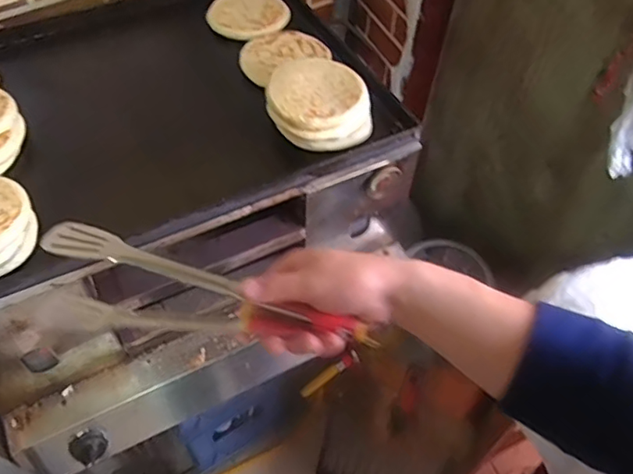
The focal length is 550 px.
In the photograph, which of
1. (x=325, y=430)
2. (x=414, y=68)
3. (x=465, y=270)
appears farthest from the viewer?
(x=325, y=430)

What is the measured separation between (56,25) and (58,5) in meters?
0.11

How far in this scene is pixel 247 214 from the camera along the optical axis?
2.278 feet

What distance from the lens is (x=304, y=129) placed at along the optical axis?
28.76 inches

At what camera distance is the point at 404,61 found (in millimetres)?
1287

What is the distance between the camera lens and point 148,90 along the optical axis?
2.872ft

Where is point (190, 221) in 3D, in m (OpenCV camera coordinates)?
(-0.149, -0.018, 0.654)

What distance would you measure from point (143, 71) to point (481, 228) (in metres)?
0.78

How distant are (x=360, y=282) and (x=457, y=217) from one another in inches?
35.48

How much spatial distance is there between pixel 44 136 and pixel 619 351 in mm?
781

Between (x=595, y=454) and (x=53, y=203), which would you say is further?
(x=53, y=203)

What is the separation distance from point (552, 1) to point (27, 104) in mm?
826

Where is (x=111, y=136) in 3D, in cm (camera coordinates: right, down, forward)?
(-31.2, -15.4, 83.8)

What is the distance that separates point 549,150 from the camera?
3.232 feet

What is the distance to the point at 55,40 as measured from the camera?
89.5 centimetres

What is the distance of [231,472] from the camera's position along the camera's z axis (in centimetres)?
151.0

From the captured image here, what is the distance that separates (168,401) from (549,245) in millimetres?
890

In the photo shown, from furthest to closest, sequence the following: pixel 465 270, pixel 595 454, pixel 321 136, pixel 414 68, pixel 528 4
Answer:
1. pixel 414 68
2. pixel 465 270
3. pixel 528 4
4. pixel 321 136
5. pixel 595 454

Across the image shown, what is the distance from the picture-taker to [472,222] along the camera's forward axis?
1261 millimetres

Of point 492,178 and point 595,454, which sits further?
point 492,178

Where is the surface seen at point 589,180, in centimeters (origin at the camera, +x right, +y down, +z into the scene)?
(46.2, -9.6, 93.2)

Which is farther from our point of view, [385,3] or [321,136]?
[385,3]

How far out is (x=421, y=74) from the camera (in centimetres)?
125.3
